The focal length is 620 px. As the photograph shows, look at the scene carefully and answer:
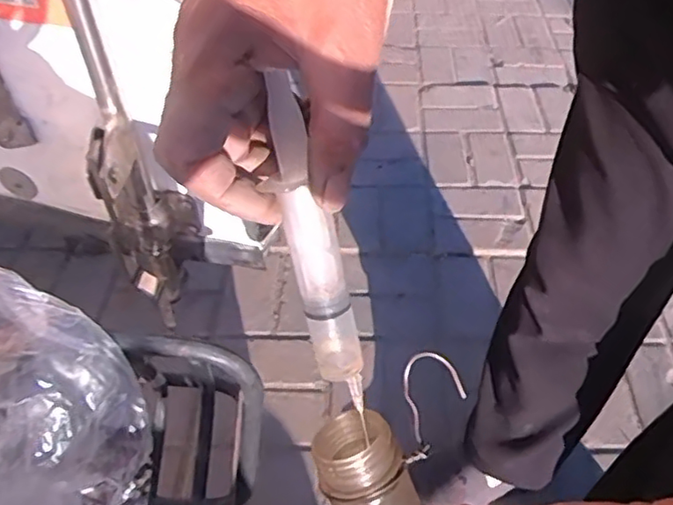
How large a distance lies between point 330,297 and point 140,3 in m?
0.433

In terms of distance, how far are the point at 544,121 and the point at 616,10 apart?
1177 mm

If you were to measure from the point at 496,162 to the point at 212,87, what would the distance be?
1.358 meters

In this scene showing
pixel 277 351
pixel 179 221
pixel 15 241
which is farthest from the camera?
pixel 15 241

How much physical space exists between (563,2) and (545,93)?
0.634 meters

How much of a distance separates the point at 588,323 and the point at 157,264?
20.41 inches

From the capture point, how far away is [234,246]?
798 mm

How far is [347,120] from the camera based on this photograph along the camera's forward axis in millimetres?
221

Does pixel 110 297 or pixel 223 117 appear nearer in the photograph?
pixel 223 117

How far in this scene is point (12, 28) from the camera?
0.636 metres

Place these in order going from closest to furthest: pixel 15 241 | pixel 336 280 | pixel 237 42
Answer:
pixel 237 42
pixel 336 280
pixel 15 241

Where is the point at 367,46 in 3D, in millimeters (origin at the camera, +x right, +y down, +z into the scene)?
(11, -72, 215)

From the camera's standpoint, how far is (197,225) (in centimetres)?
77.8

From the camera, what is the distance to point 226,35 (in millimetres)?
203

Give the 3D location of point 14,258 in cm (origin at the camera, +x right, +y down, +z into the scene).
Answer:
(-64.7, 1.2, 127.9)

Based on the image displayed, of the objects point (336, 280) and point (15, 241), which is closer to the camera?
point (336, 280)

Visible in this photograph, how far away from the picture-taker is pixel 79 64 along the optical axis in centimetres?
65.2

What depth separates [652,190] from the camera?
1.662 ft

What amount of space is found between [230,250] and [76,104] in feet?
0.799

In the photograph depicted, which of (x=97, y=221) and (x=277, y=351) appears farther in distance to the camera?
(x=277, y=351)

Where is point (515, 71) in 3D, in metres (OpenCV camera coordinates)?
(0.517, -0.523, 1.757)

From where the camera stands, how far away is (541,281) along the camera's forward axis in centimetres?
59.1

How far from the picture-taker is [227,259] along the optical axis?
0.812 meters
